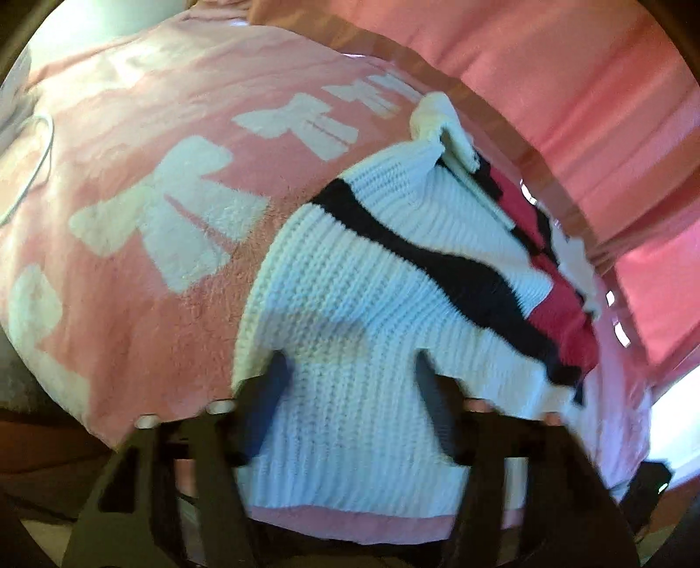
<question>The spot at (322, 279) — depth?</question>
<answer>Approximately 120 mm.</answer>
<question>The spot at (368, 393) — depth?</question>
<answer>Approximately 119 mm.</answer>
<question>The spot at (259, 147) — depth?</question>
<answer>Approximately 175 mm.</answer>
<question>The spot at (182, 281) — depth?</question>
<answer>Approximately 118 mm.</answer>
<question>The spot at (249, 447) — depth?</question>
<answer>Approximately 61 mm.</answer>
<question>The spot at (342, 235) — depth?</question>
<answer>Approximately 127 mm.</answer>
